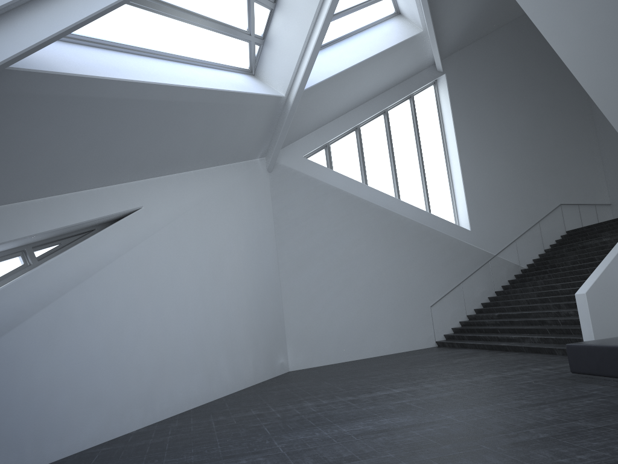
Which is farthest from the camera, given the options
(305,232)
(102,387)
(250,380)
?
(305,232)

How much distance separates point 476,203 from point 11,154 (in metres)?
15.9

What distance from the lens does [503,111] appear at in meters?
20.8

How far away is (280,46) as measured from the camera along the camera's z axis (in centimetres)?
1295

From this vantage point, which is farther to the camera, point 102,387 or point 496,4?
point 496,4

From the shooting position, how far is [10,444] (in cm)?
616

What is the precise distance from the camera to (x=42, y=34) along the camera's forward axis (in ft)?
17.7

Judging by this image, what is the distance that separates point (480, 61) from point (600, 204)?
26.6 feet

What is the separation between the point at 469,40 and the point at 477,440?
18005mm

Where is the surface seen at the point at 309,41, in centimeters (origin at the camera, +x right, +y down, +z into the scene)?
(2, -450, 1265)

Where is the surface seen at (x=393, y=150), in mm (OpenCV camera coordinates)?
(2930, -2826, 18495)

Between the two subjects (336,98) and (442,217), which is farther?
(442,217)

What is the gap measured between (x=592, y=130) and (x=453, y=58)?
8.10 m

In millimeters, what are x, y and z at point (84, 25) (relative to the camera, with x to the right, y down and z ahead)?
(-2448, -2251, 5829)

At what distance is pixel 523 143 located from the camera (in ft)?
69.0

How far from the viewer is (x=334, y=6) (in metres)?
11.8

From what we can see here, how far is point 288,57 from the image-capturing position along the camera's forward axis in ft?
42.7

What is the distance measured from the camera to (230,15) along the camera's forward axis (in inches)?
440

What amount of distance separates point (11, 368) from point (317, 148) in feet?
38.2

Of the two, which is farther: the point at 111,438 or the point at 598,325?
the point at 598,325

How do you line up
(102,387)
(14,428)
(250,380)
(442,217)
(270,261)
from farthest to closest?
1. (442,217)
2. (270,261)
3. (250,380)
4. (102,387)
5. (14,428)

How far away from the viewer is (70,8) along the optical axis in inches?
222

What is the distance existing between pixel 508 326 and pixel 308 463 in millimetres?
11155
